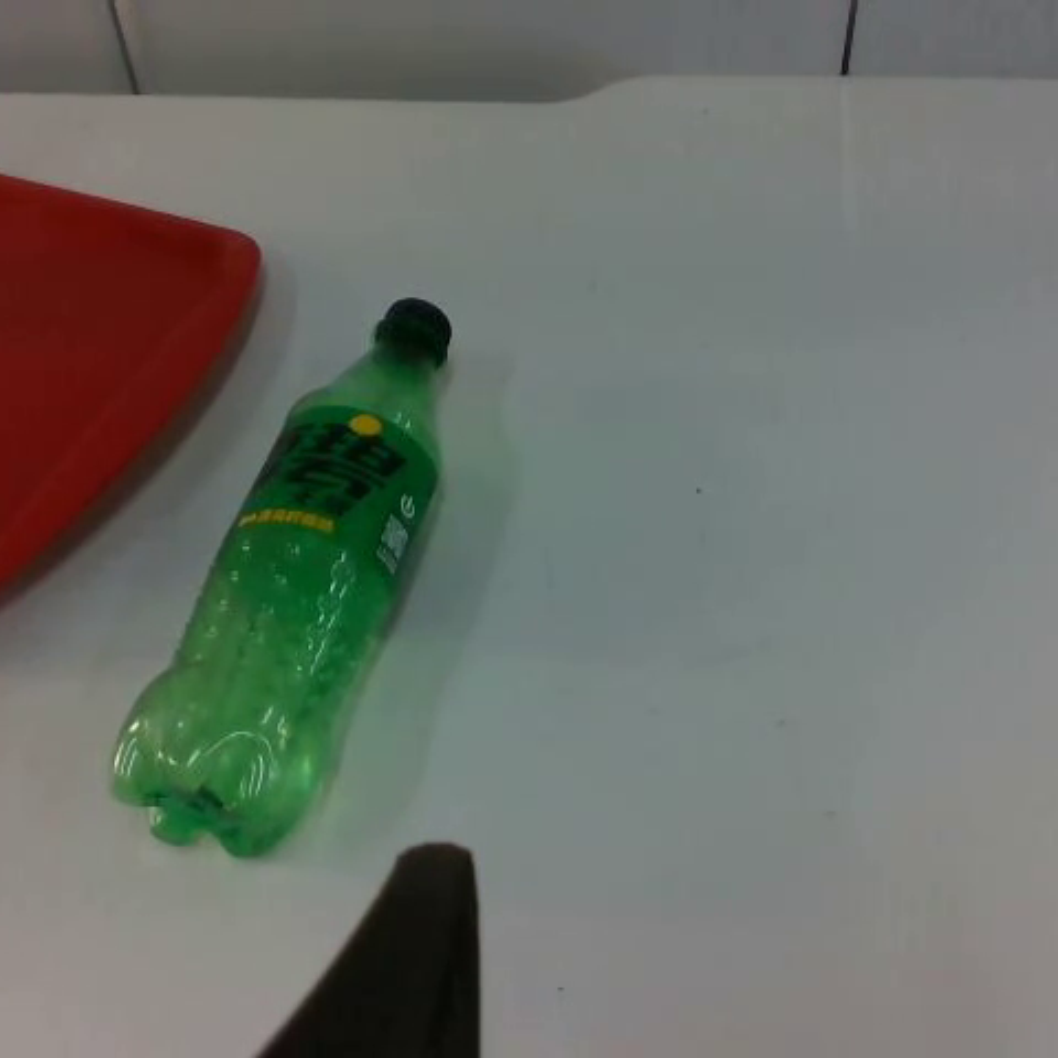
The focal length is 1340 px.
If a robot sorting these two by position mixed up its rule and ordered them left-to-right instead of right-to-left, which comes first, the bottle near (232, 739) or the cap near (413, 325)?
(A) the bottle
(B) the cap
A
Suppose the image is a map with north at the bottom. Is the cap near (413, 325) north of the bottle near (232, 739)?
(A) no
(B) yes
A
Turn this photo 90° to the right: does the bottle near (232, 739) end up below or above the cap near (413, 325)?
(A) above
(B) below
A
